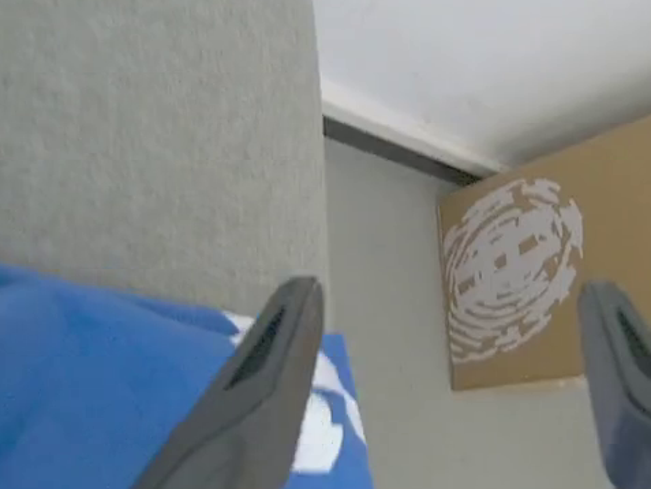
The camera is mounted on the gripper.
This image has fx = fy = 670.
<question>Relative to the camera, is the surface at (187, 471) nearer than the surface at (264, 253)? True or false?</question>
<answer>true</answer>
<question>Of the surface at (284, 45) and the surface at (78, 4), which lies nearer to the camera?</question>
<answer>the surface at (78, 4)</answer>
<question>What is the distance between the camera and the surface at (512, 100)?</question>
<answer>roughly 58.3 centimeters</answer>
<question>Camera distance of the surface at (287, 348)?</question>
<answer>roughly 9.4 centimeters</answer>
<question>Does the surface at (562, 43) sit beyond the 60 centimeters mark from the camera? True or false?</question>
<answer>false</answer>
